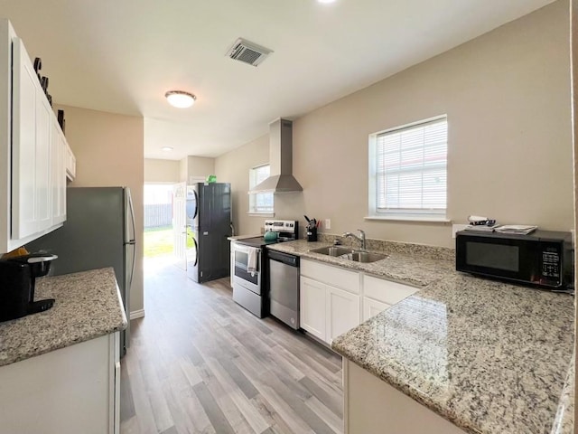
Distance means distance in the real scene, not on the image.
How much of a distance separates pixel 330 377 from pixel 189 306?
226 cm

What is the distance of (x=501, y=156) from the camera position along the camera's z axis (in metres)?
1.76

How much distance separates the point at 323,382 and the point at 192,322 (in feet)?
5.83

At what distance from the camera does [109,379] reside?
3.70ft

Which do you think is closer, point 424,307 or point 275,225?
point 424,307

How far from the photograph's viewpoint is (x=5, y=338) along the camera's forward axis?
101cm

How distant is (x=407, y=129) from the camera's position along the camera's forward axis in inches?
93.7

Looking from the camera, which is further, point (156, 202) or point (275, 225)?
point (156, 202)

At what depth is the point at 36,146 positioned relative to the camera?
1097 millimetres

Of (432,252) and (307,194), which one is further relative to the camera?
(307,194)

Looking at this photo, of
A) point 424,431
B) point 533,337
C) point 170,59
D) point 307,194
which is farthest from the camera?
point 307,194

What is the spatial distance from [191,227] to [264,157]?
2.02 m

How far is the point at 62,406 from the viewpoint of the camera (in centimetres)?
102

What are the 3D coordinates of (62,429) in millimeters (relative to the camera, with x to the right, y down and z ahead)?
(-933, 873, 1015)

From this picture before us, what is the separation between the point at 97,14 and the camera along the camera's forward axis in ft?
5.08

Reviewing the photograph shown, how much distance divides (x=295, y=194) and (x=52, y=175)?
259cm

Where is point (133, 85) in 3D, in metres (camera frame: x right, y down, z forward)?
(-1.55, -1.30, 2.44)

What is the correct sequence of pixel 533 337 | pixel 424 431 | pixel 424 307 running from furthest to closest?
pixel 424 307 → pixel 533 337 → pixel 424 431

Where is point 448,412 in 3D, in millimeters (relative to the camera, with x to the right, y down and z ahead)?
(372, 457, 575)

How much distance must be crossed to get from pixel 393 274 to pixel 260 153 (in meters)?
3.41

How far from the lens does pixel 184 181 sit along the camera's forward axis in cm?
616

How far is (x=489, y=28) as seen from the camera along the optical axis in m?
1.75

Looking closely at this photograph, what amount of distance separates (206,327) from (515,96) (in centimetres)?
348
